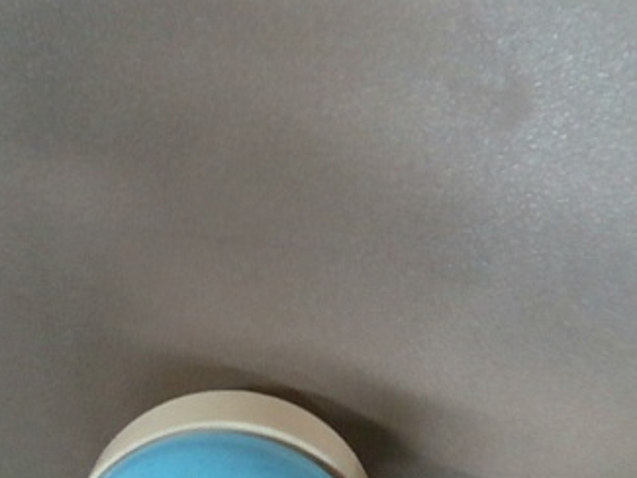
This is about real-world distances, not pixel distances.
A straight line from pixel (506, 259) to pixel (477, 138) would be twenty-five millimetres long.
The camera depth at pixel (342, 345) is one hundred fifty-five millimetres.
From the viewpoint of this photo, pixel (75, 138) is one hundred forty-six millimetres away.
